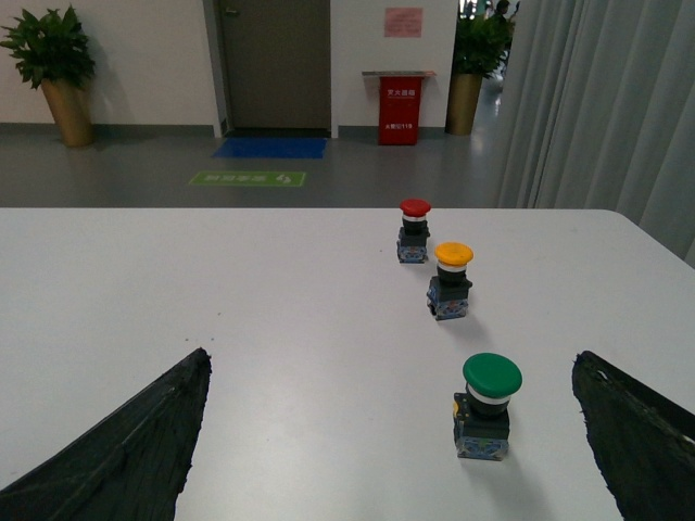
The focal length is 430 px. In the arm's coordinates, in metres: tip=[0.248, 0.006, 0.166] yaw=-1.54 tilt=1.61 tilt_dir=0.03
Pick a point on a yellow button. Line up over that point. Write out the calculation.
Yellow button: at (451, 280)
Going straight down, the gripper lands: below the picture
Gap right in the picture ≈ 0.088 m
Gap up in the picture ≈ 0.285 m
Picture right, in the arm's axes = (cos(yaw), sin(yaw)) = (cos(-1.54), sin(-1.54)) = (0.031, -1.000)
Picture up, in the arm's axes = (-sin(yaw), cos(yaw)) = (1.000, 0.031)
Move = gap right × picture right + gap up × picture up = 0.088 × (0.031, -1.000) + 0.285 × (1.000, 0.031) = (0.288, -0.079) m
Target = tip + move = (0.248, 0.006) + (0.288, -0.079) = (0.536, -0.073) m
Distance to move = √(0.288² + (-0.079)²) = 0.299 m
Lined up to begin with (within 0.02 m)? 0.299 ≥ 0.02, so no
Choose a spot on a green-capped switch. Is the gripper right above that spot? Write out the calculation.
Green-capped switch: at (485, 405)
Going straight down, the gripper lands: below the picture
Gap right in the picture ≈ 0.075 m
Gap up in the picture ≈ 0.119 m
Picture right, in the arm's axes = (cos(yaw), sin(yaw)) = (cos(-1.54), sin(-1.54)) = (0.031, -1.000)
Picture up, in the arm's axes = (-sin(yaw), cos(yaw)) = (1.000, 0.031)
Move = gap right × picture right + gap up × picture up = 0.075 × (0.031, -1.000) + 0.119 × (1.000, 0.031) = (0.121, -0.071) m
Target = tip + move = (0.248, 0.006) + (0.121, -0.071) = (0.369, -0.065) m
Distance to move = √(0.121² + (-0.071)²) = 0.140 m
Lined up (within 0.02 m)? 0.140 ≥ 0.02, so no
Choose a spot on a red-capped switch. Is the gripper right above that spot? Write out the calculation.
Red-capped switch: at (414, 229)
Going straight down, the gripper lands: below the picture
Gap right in the picture ≈ 0.069 m
Gap up in the picture ≈ 0.406 m
Picture right, in the arm's axes = (cos(yaw), sin(yaw)) = (cos(-1.54), sin(-1.54)) = (0.031, -1.000)
Picture up, in the arm's axes = (-sin(yaw), cos(yaw)) = (1.000, 0.031)
Move = gap right × picture right + gap up × picture up = 0.069 × (0.031, -1.000) + 0.406 × (1.000, 0.031) = (0.408, -0.056) m
Target = tip + move = (0.248, 0.006) + (0.408, -0.056) = (0.656, -0.050) m
Distance to move = √(0.408² + (-0.056)²) = 0.412 m
Lined up (within 0.02 m)? 0.412 ≥ 0.02, so no
